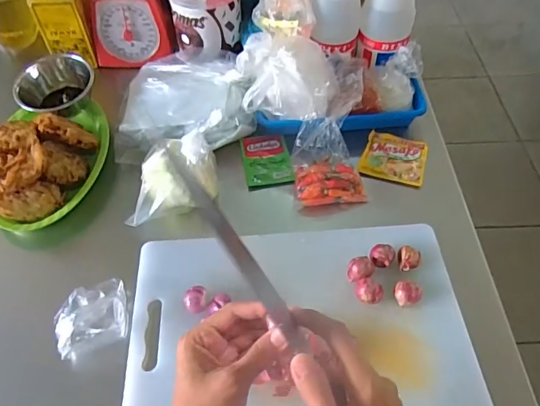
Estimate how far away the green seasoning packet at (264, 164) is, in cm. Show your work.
Opposite edges: (262, 135), (271, 185)
Real size: about 7.1 cm
Size in pixels = sqrt((271 - 262)^2 + (185 - 135)^2) = 51 px
Focal length: about 450 px
Depth = focal length * real size / size in pixels = 450 * 7.1 / 51 = 62.6 cm
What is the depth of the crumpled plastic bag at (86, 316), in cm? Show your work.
Opposite edges: (75, 288), (75, 363)
Real size: about 7.8 cm
Size in pixels = 363 - 288 = 75 px
Depth = focal length * real size / size in pixels = 450 * 7.8 / 75 = 46.8 cm
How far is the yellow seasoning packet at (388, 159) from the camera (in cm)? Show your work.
Opposite edges: (362, 151), (425, 166)
Real size: about 8.9 cm
Size in pixels = sqrt((425 - 362)^2 + (166 - 151)^2) = 65 px
Depth = focal length * real size / size in pixels = 450 * 8.9 / 65 = 61.6 cm
